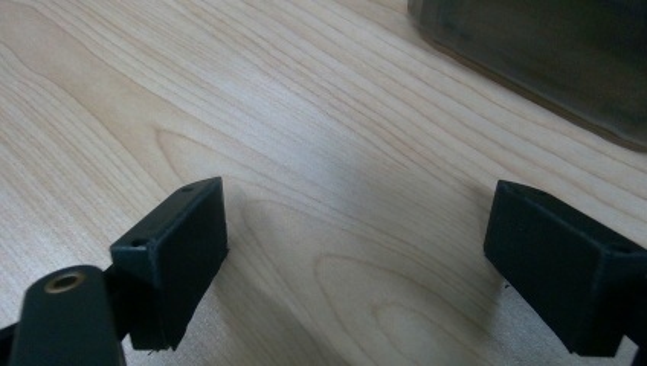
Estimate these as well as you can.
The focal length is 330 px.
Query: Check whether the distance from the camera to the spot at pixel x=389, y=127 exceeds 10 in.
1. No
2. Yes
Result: 1.
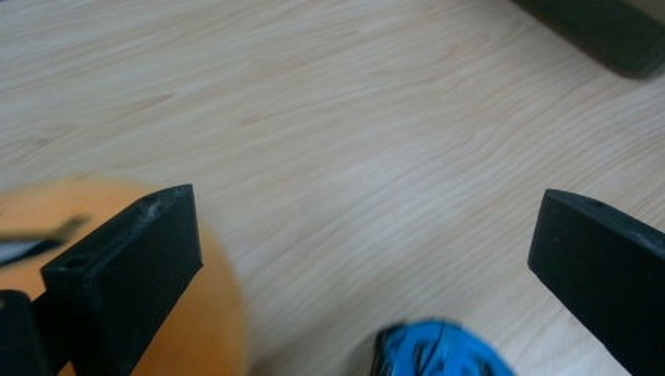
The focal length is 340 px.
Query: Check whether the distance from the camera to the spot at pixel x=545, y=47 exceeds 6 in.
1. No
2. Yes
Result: 2.
